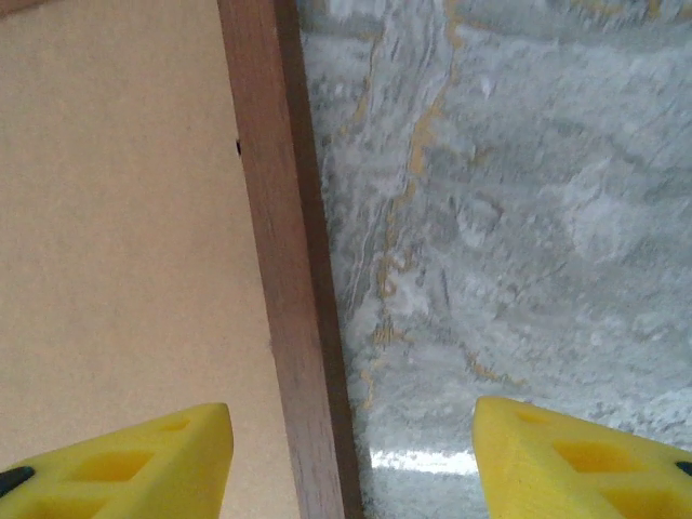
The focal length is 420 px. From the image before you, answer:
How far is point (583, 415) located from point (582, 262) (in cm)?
4.2

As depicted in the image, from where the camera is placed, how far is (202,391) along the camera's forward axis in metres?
0.149

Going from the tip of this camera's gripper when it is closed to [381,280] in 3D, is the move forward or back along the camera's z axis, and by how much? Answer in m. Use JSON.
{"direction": "forward", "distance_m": 0.029}

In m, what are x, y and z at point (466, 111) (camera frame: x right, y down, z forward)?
(0.030, -0.038, 0.107)

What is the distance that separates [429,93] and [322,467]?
11.2cm

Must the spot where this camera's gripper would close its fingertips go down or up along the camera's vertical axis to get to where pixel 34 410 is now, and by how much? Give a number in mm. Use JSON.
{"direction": "down", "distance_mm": 28}

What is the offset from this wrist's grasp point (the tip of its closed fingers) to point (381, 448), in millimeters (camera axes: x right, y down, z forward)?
(10, 24, 39)

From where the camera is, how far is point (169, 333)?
0.484ft

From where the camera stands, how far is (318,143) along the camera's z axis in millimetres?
119

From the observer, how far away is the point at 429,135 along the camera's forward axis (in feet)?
0.362

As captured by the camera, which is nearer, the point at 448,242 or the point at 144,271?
the point at 448,242

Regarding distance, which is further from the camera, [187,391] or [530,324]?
[187,391]

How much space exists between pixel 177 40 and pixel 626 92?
0.397ft

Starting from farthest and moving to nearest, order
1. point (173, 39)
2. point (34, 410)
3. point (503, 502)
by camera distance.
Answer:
point (34, 410)
point (173, 39)
point (503, 502)

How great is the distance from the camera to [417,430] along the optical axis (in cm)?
12.8

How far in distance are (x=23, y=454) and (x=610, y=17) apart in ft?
0.865

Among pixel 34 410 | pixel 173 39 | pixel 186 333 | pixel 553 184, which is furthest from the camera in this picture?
pixel 34 410

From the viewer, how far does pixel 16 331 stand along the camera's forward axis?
0.558 ft

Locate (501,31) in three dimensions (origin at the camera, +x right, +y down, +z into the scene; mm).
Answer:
(37, -55, 101)

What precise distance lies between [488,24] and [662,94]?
0.042 m

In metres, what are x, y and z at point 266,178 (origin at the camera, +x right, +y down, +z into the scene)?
(-0.021, -0.021, 0.111)

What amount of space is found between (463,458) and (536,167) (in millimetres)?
86

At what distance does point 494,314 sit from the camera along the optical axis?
4.51 inches

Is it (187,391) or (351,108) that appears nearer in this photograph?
(351,108)

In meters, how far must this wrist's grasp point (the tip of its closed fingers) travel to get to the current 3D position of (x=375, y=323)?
0.036

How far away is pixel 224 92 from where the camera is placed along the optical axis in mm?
124

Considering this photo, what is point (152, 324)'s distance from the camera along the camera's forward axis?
14.9 cm
